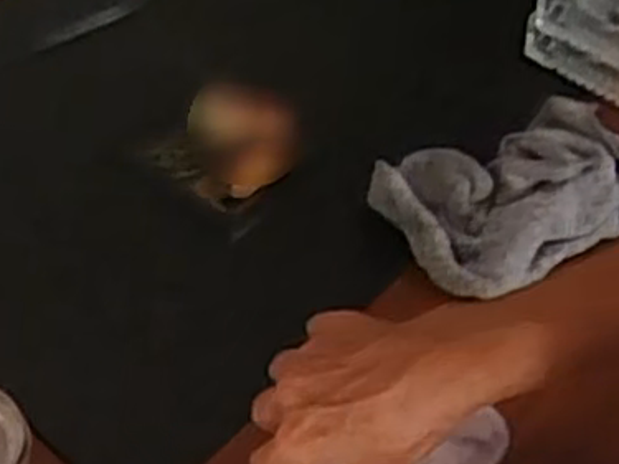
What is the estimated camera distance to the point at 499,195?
26.96 inches

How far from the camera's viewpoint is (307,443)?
47.2 cm

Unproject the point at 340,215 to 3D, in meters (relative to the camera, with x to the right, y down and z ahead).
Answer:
(0.020, -0.011, 0.701)

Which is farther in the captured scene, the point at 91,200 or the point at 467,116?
the point at 467,116

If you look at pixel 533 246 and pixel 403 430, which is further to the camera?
pixel 533 246

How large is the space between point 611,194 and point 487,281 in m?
0.109

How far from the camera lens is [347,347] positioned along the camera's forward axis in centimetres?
48.1

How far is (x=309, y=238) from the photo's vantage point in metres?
0.696

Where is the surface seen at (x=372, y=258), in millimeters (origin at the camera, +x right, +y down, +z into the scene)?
(41, 18, 701)

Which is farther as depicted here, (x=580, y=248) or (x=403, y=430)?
(x=580, y=248)

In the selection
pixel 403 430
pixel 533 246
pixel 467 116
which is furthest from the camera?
pixel 467 116

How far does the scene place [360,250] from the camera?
69.9 cm

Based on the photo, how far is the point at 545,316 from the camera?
0.446 meters

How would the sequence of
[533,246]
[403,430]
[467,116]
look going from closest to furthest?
[403,430], [533,246], [467,116]

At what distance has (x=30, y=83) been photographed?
806 mm

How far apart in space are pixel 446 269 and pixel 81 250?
0.234 meters

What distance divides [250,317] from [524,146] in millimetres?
208

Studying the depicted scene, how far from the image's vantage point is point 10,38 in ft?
2.573

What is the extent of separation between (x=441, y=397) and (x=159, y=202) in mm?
291

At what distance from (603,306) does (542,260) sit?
9.53 inches

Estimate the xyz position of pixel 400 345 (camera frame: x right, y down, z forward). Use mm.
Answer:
(39, 50, 466)

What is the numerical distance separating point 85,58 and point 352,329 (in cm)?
43.4

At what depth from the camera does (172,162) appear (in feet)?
2.369
